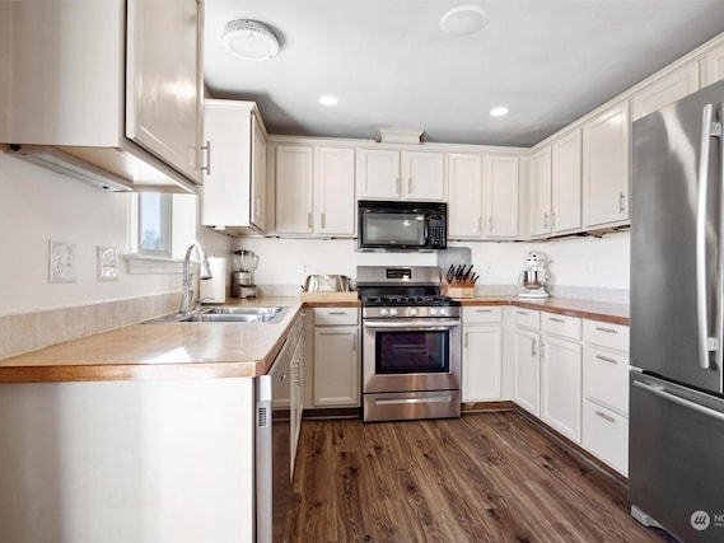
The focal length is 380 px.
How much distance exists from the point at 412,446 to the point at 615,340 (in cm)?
136

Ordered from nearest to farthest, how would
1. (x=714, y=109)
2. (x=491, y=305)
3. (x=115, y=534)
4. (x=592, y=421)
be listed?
(x=115, y=534), (x=714, y=109), (x=592, y=421), (x=491, y=305)

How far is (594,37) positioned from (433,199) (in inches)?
63.5

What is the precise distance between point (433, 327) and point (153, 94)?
2.38m

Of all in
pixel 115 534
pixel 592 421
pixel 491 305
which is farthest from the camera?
pixel 491 305

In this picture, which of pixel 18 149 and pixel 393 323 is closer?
pixel 18 149

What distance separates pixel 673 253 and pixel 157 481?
1.89m

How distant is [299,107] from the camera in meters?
2.77

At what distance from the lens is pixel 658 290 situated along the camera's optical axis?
1520 mm

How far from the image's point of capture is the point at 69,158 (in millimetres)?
1061

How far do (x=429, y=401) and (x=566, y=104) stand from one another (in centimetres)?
239

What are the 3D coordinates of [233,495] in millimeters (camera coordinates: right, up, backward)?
(-317, -557, -962)

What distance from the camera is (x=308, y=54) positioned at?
2077mm

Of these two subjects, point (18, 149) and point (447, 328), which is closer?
point (18, 149)

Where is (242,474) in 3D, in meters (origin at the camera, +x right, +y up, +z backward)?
(-0.30, -0.51, -0.97)

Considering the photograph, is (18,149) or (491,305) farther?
(491,305)

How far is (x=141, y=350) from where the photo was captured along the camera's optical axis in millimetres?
1091

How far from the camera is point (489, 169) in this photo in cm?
335

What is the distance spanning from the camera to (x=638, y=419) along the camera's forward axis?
5.46 feet

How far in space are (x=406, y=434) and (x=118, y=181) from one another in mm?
2260

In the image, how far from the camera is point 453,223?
3317 mm

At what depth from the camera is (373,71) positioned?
2.25 metres

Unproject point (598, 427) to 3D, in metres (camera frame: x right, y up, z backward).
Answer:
(1.32, -0.87, -2.07)
